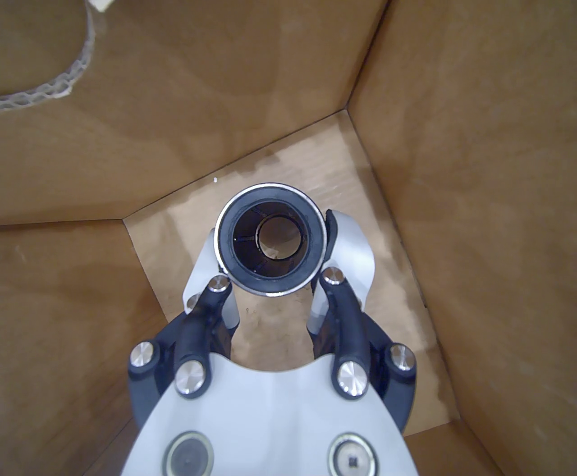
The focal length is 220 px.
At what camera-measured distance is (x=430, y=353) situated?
16.9 cm

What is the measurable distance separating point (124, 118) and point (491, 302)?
17.3 cm

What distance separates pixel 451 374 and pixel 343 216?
175mm

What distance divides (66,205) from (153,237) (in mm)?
74

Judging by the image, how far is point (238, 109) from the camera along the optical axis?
108 millimetres

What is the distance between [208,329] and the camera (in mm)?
70

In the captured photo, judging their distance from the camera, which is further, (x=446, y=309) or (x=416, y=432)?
(x=416, y=432)

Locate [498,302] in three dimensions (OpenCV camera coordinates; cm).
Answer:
(9.4, 3.2, 8.3)

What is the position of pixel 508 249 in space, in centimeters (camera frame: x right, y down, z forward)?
(8.2, 0.8, 6.9)

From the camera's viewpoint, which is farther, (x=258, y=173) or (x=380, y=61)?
(x=258, y=173)

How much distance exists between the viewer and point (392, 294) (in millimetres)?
170

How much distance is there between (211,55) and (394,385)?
0.121 meters

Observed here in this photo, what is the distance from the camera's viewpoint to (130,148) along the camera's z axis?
0.100 m

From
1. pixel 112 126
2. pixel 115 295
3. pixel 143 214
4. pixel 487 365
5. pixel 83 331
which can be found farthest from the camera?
pixel 143 214

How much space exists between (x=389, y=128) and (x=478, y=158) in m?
0.059

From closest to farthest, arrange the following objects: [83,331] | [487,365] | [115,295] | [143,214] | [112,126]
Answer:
[112,126] → [487,365] → [83,331] → [115,295] → [143,214]

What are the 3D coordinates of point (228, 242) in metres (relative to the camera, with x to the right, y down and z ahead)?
(-0.022, 0.006, 0.095)

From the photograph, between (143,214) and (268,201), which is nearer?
(268,201)

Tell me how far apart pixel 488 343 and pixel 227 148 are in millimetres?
190

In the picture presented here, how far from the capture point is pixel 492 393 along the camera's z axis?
10.9 centimetres

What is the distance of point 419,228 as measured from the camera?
0.129 m

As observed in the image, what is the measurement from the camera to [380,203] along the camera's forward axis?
0.545ft

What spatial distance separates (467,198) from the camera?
0.080 m
